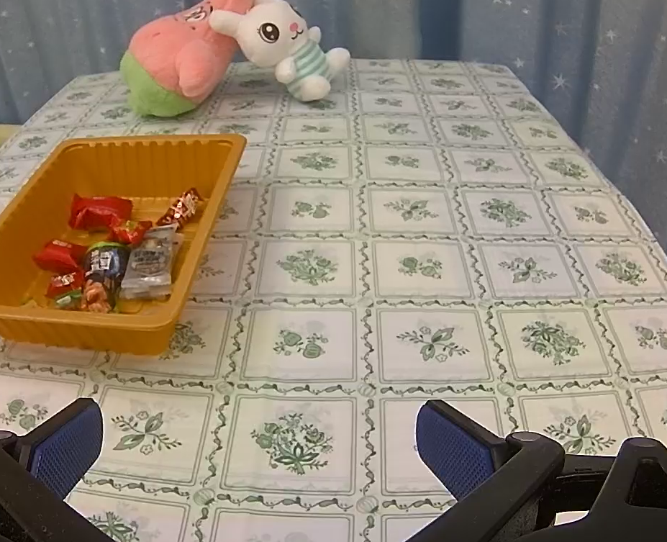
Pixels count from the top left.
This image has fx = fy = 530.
How much distance lies between the surface at (349, 237) and the surface at (57, 464), point to point (cm)? Reply in plain English.
Answer: The distance is about 41 centimetres.
Estimate how far from the lens the surface at (465, 126) is. (in cm) Reply in plain English.
Answer: The depth is 67 centimetres.
Kindly provide the distance between the surface at (481, 232) and the surface at (435, 360). (in cm) Reply in plain English.
Answer: I'd say 17 centimetres.
What's farther from the viewpoint: the surface at (435, 360) or the surface at (414, 172)? Reply in plain English.
Answer: The surface at (414, 172) is farther.
How far away does the surface at (57, 464) sit from the point where this was shot (cm)? Reply in plain English.
Answer: Estimated at 9 centimetres.
What depth would a depth sensor at the camera report for the surface at (481, 232) (cm)? Reply in plain English.
Answer: Roughly 50 centimetres from the viewpoint.
